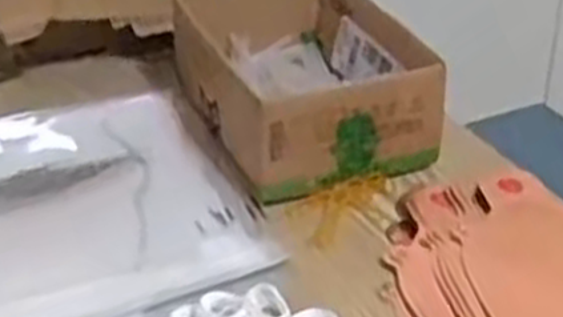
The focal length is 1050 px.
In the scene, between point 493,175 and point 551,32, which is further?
point 551,32

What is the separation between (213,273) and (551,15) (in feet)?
2.252

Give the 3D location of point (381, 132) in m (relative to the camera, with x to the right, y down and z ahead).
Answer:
(0.062, -0.016, 0.653)

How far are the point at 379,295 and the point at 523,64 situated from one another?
0.698m

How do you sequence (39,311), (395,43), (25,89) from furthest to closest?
(25,89) > (395,43) > (39,311)

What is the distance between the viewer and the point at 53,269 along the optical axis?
1.926ft

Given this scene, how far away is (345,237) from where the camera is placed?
0.616m

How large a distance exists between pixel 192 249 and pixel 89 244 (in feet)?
0.196

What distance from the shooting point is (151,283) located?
1.893ft

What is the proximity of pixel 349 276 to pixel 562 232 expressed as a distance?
0.415 feet

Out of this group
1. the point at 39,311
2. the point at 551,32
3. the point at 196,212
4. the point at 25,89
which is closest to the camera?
the point at 39,311

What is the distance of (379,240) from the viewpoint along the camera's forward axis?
0.613m

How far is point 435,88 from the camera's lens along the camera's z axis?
2.139 ft

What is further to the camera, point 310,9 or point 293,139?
point 310,9

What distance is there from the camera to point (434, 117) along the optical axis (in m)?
0.664

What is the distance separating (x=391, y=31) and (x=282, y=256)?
0.190 m

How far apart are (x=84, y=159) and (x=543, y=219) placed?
0.289 metres

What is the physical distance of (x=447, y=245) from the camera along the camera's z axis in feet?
1.974

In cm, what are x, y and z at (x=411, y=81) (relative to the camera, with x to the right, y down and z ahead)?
(8.0, -4.7, 64.5)

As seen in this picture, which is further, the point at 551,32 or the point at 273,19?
the point at 551,32

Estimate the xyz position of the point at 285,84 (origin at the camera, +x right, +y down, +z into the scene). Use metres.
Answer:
(0.003, -0.053, 0.755)

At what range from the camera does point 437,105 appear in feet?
2.168

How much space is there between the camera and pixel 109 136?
0.699 metres
